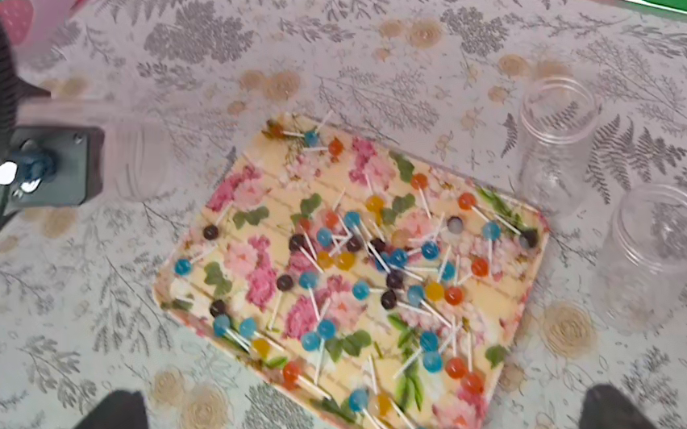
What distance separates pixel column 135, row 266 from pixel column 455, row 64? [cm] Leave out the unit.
37.8
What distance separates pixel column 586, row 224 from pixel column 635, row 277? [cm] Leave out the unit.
11.7
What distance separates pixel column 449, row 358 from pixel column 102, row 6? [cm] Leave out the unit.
65.5
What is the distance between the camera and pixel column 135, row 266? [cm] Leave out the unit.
53.9
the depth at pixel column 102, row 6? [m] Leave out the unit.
0.752
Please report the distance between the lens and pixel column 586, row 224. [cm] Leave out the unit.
46.3
